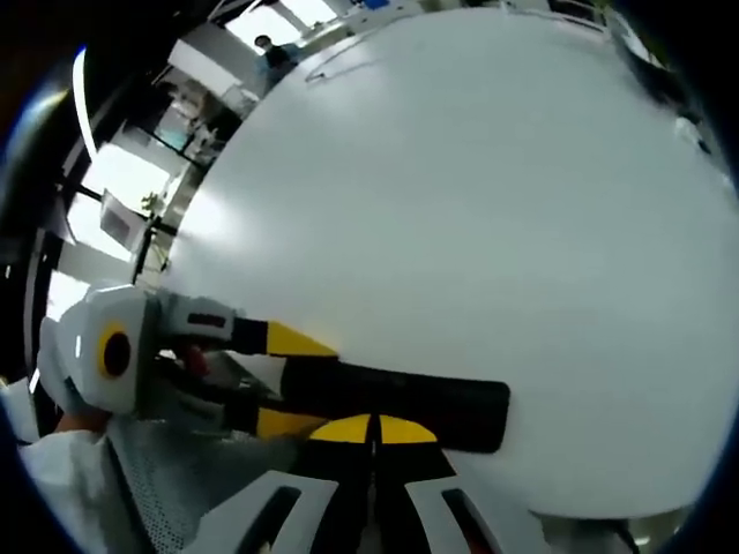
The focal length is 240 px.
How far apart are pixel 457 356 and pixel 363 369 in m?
0.06

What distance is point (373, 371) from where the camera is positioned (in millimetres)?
146

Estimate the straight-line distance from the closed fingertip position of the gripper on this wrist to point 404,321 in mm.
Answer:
48

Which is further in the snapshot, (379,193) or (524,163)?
(379,193)

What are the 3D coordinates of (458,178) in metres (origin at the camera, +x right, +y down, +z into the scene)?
(0.066, -0.090, 0.159)

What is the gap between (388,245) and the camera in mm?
173

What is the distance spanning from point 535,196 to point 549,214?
0.64 inches

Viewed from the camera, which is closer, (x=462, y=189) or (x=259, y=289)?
(x=462, y=189)

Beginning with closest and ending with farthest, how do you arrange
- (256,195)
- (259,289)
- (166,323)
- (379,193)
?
(166,323)
(379,193)
(259,289)
(256,195)

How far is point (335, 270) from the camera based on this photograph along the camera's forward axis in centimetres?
19.2

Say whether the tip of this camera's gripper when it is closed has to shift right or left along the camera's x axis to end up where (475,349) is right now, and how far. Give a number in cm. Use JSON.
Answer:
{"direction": "right", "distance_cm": 4.6}

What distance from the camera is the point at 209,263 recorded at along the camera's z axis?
0.34 m

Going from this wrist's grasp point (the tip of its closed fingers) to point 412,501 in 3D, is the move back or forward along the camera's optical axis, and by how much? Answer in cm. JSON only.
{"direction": "back", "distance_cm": 8.0}

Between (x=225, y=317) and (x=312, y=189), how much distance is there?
174mm

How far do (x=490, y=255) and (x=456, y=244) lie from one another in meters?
0.02

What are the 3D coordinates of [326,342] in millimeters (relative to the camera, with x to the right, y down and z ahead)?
(-33, 33, 176)

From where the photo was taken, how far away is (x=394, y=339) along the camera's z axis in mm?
151

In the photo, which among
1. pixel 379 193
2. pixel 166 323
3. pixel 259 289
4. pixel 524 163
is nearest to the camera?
pixel 166 323

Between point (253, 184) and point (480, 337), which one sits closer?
point (480, 337)

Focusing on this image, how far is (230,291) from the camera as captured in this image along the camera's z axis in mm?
273

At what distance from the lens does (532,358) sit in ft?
0.35

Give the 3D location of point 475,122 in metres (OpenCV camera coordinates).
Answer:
(0.094, -0.159, 0.164)

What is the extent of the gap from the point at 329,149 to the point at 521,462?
34.2 cm

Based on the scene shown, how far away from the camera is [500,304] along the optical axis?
0.12m

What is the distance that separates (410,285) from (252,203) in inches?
11.47

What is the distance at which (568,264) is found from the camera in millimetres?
108

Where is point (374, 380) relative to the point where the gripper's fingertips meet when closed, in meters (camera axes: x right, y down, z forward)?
(-0.009, -0.005, 0.014)
